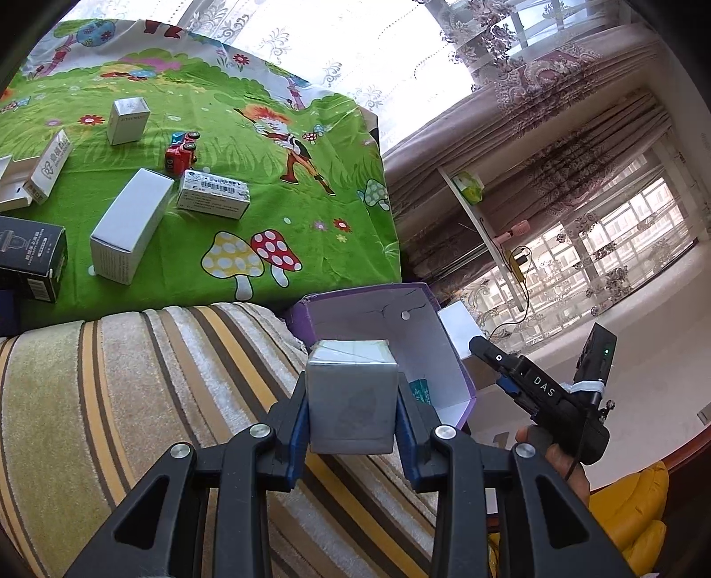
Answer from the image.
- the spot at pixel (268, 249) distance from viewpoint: 28 cm
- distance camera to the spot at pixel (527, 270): 137 cm
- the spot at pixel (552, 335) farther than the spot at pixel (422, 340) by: 90 cm
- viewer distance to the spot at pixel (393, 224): 49 cm
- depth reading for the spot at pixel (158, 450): 8 cm
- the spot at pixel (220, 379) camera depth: 12 cm
